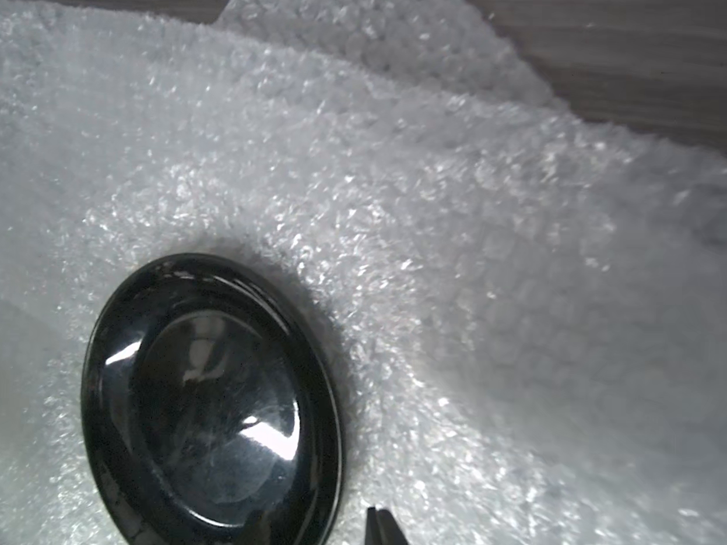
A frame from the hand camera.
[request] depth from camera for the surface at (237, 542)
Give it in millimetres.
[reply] 77 mm
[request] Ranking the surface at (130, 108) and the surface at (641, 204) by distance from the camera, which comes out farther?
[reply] the surface at (130, 108)
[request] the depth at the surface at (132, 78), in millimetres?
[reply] 206 mm
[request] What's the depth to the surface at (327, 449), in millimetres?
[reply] 159 mm
